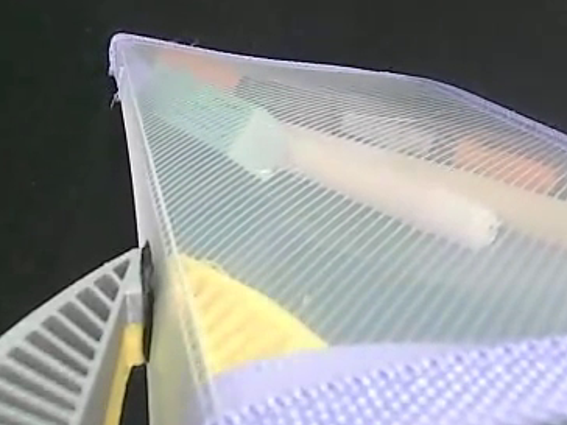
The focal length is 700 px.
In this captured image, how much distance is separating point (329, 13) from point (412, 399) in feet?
0.830

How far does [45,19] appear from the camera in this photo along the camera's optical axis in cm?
28.1

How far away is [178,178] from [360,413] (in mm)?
125

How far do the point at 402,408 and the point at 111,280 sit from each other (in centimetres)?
5.5

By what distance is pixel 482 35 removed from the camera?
350 mm

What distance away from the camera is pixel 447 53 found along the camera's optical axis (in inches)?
13.52

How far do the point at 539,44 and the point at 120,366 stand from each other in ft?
1.019

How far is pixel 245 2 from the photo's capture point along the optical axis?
309mm

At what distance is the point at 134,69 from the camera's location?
0.262 metres

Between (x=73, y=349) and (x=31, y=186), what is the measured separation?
7.46 inches

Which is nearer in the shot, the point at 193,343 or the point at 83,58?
the point at 193,343

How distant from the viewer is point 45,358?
102mm

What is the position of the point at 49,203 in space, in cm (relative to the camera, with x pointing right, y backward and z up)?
(-9.5, -28.0, 0.4)

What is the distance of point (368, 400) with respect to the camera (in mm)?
98

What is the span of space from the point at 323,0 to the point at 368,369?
0.253 m

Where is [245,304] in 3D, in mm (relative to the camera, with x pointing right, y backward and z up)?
(-6, -115, -15)

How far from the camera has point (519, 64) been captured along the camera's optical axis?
0.357 metres

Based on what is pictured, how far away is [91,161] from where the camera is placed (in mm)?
285

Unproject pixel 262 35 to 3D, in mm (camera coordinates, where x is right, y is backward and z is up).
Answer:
(-9, -311, 80)
